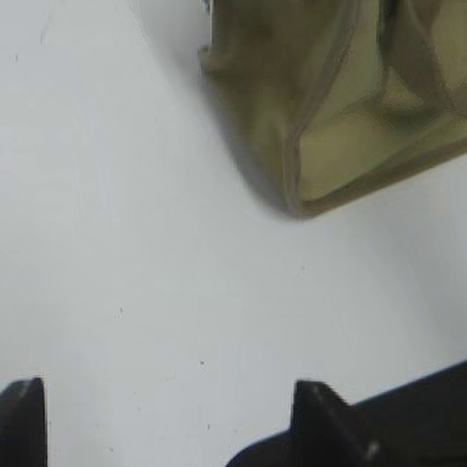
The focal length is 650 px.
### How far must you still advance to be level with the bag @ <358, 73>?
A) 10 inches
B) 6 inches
A

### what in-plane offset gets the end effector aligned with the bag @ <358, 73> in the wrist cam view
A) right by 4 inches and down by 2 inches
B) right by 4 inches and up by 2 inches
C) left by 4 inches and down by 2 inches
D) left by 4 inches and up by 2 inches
B

